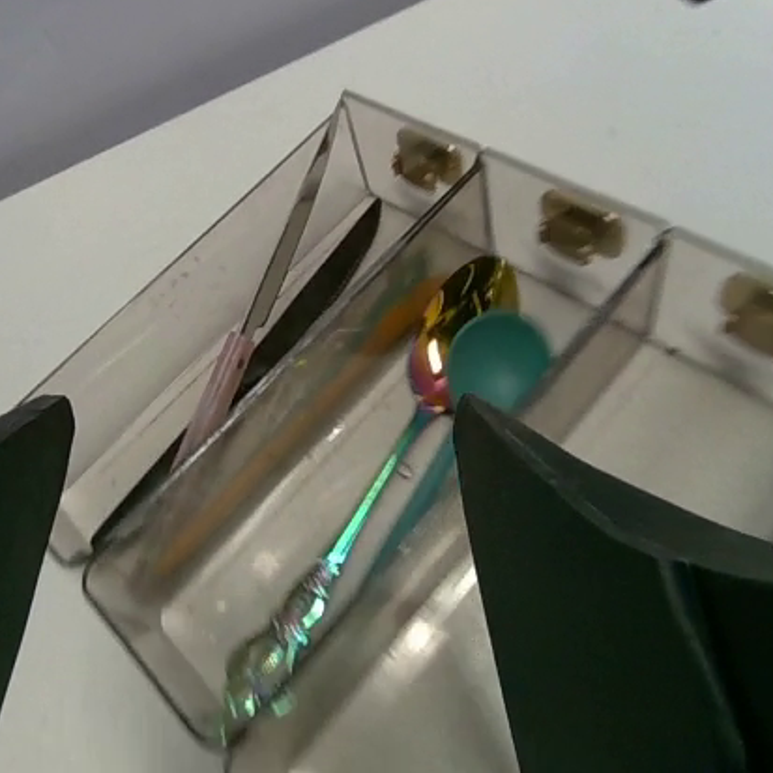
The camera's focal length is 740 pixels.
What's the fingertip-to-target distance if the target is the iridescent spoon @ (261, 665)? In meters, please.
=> That's about 0.160 meters.
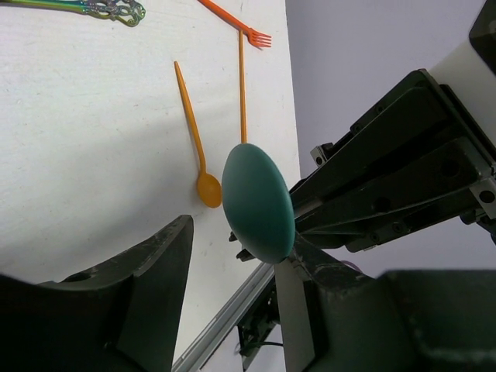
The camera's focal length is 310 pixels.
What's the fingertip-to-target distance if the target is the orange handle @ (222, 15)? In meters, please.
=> That's about 0.343 meters.
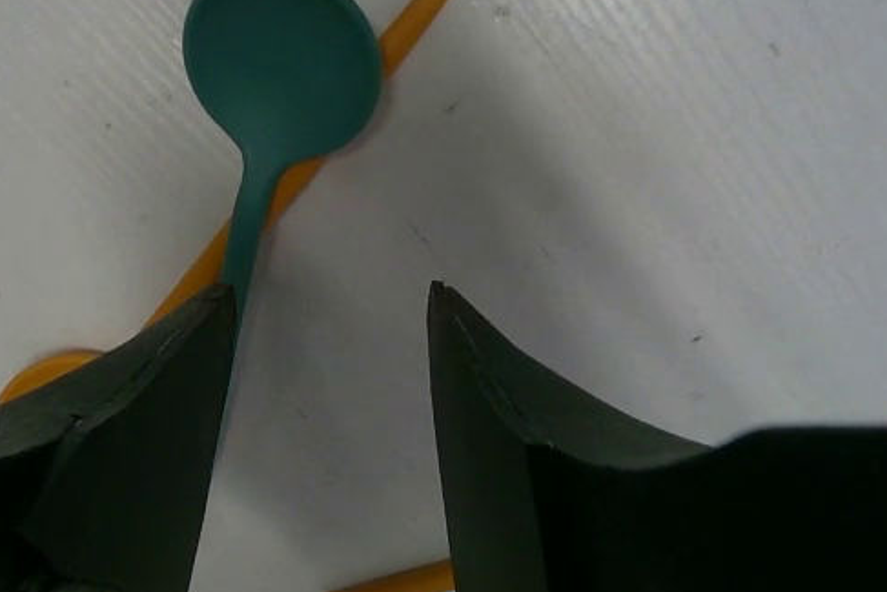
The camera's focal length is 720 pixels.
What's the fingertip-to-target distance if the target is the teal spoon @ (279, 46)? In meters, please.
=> That's about 0.053 meters.
